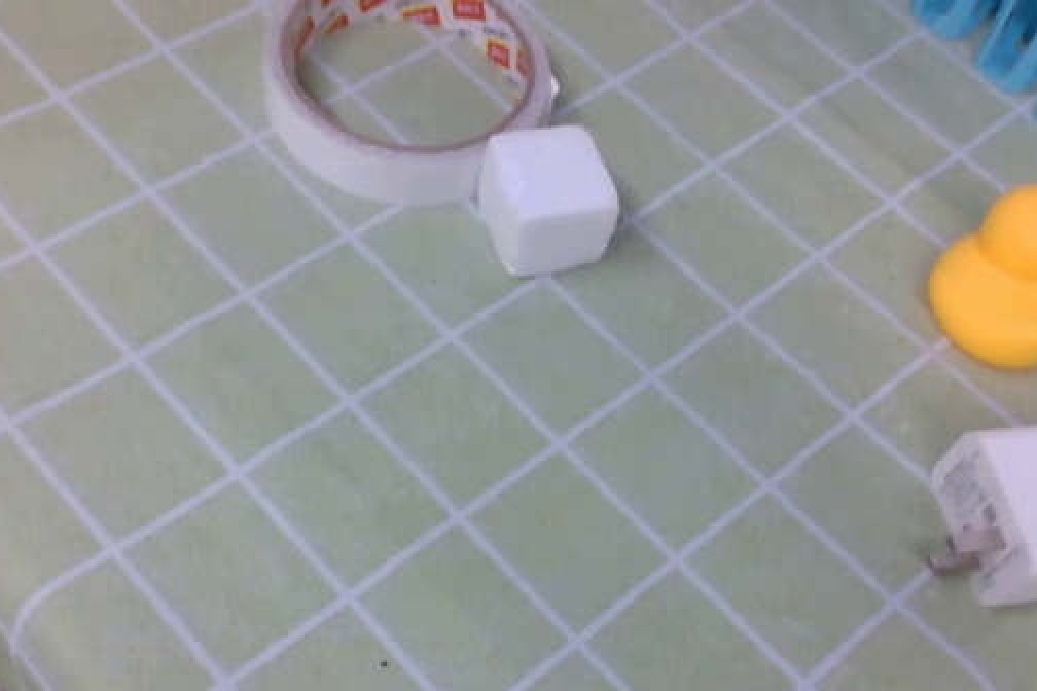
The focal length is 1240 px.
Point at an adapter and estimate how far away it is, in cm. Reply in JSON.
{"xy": [1033, 498], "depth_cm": 34.8}
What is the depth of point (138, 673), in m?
0.32
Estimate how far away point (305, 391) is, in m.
0.37
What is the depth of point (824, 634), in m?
0.35
